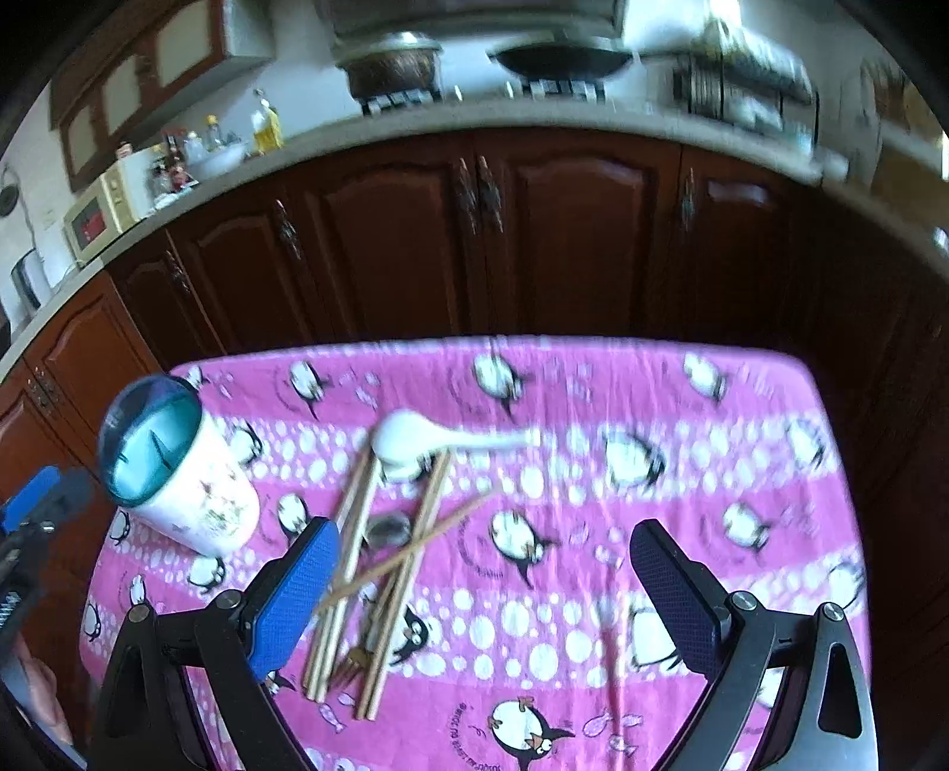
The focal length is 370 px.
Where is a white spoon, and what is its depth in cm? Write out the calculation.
Pixel: (403, 437)
Opposite edges: (372, 438), (539, 438)
Span in the image = 539 - 372 = 167 px
Real span: about 14.5 cm
Distance from the camera = focal length * real span / span in the image = 370 * 14.5 / 167 = 32.1 cm
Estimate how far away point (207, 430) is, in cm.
22.5
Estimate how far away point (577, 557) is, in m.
0.24
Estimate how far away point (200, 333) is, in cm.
84.6
